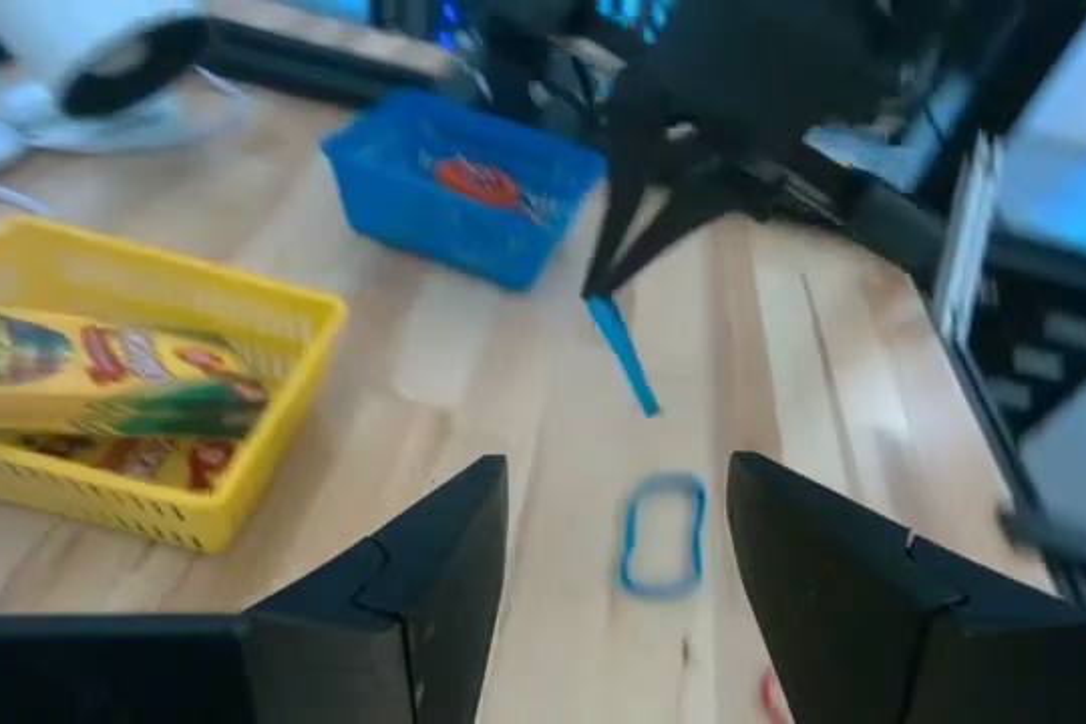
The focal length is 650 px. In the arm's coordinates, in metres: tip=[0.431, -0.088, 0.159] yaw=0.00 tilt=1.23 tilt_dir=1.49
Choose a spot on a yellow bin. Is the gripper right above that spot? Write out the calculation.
Yellow bin: at (43, 264)
Where the gripper would land: below the image
Offset right in the image ≈ -0.226 m
Offset up in the image ≈ 0.179 m
Image right, in the arm's axes = (cos(yaw), sin(yaw)) = (cos(0.00), sin(0.00)) = (1.000, 0.000)
Image up, in the arm's axes = (-sin(yaw), cos(yaw)) = (0.000, 1.000)
Move = offset right × image right + offset up × image up = -0.226 × (1.000, 0.000) + 0.179 × (0.000, 1.000) = (-0.226, 0.179) m
New position = tip + move = (0.431, -0.088) + (-0.226, 0.179) = (0.205, 0.091) m
Length of the move = √((-0.226)² + 0.179²) = 0.288 m
Lined up (within 0.02 m)? 0.288 ≥ 0.02, so no
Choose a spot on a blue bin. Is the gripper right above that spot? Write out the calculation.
Blue bin: at (423, 137)
Where the gripper would land: below the image
Offset right in the image ≈ -0.094 m
Offset up in the image ≈ 0.396 m
Image right, in the arm's axes = (cos(yaw), sin(yaw)) = (cos(0.00), sin(0.00)) = (1.000, 0.000)
Image up, in the arm's axes = (-sin(yaw), cos(yaw)) = (0.000, 1.000)
Move = offset right × image right + offset up × image up = -0.094 × (1.000, 0.000) + 0.396 × (0.000, 1.000) = (-0.094, 0.396) m
New position = tip + move = (0.431, -0.088) + (-0.094, 0.396) = (0.337, 0.308) m
Length of the move = √((-0.094)² + 0.396²) = 0.407 m
Lined up (within 0.02 m)? 0.407 ≥ 0.02, so no
